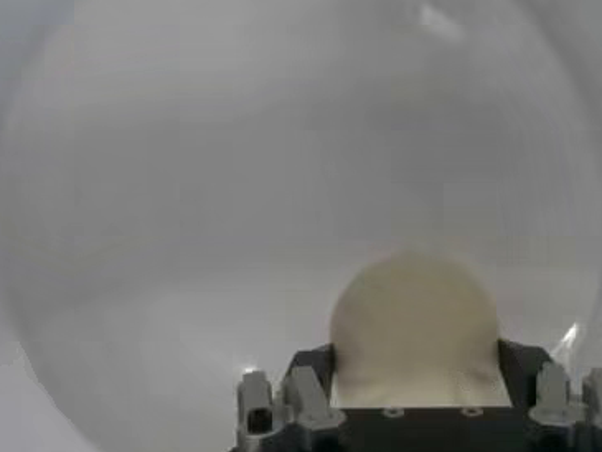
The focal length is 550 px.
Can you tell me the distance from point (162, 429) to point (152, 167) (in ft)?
0.460

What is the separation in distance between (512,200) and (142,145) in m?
0.203

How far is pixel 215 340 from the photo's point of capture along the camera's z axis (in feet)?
1.010

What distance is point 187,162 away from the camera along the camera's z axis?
304 millimetres

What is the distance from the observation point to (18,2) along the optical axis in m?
0.310

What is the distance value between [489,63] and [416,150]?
0.207 feet

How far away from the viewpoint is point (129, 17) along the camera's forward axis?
290 mm

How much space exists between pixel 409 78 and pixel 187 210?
0.141 metres

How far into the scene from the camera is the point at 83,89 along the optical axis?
29.3cm

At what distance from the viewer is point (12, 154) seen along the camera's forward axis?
0.950 ft

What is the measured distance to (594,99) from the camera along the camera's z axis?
0.999 feet

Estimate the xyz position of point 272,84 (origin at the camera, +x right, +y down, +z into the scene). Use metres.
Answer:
(-0.014, -0.076, 0.301)

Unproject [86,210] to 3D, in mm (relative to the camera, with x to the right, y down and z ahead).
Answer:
(-108, -8, 300)

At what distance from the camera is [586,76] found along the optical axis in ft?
0.999

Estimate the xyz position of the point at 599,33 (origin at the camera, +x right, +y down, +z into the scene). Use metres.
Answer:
(0.180, -0.117, 0.304)

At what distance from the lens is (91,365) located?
30.3 cm

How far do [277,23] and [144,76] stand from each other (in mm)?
74

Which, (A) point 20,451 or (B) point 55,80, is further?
(A) point 20,451

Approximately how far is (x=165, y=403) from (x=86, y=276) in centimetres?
7.9
